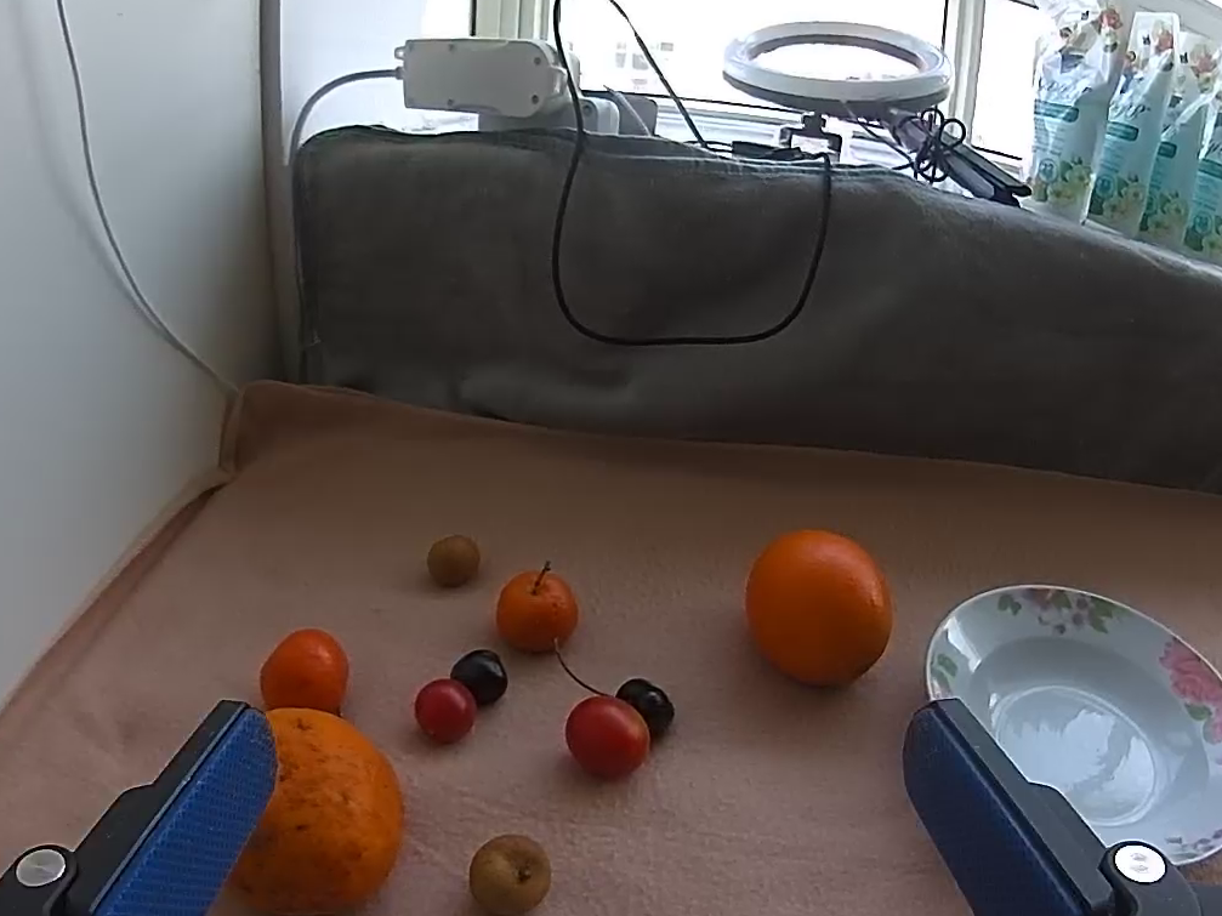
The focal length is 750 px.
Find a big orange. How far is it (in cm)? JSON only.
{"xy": [818, 595], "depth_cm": 30.6}
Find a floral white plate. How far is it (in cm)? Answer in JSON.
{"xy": [1093, 699], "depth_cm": 29.9}
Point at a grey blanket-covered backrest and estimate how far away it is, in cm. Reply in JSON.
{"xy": [972, 331], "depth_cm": 41.9}
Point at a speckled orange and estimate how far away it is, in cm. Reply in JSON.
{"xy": [325, 841], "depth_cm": 19.9}
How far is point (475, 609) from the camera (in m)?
0.36
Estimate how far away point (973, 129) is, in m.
1.02
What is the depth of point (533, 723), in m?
0.30
